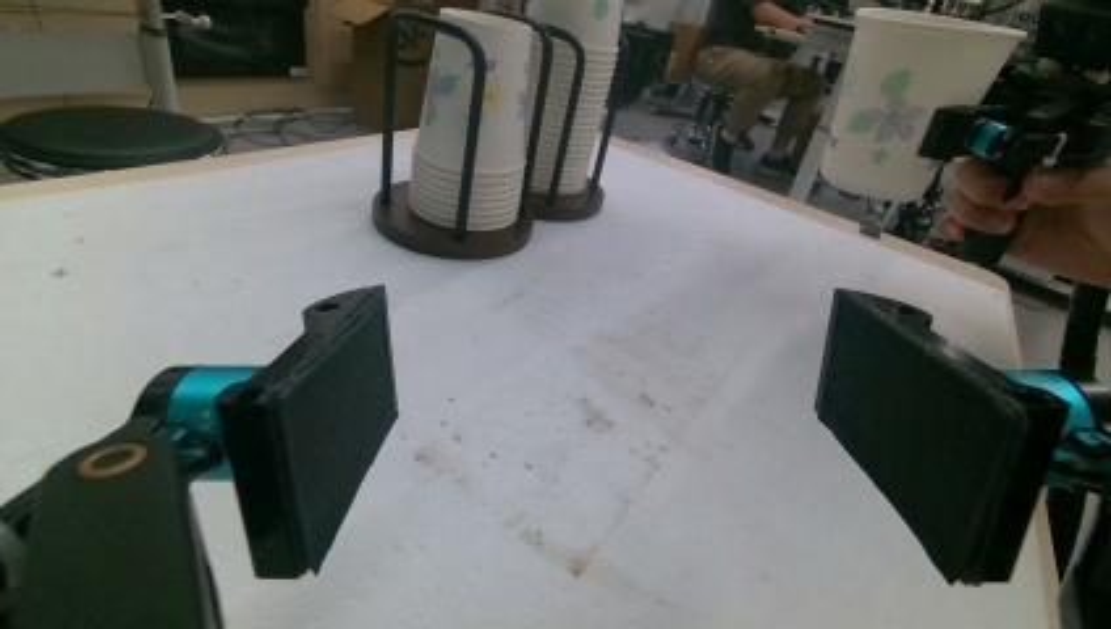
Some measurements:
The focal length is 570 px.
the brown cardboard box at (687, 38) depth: 3717 mm
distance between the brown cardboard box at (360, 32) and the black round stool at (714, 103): 1927 mm
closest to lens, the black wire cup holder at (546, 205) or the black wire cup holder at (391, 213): The black wire cup holder at (391, 213)
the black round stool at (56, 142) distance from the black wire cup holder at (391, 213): 868 mm
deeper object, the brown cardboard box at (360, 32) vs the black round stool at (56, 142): The brown cardboard box
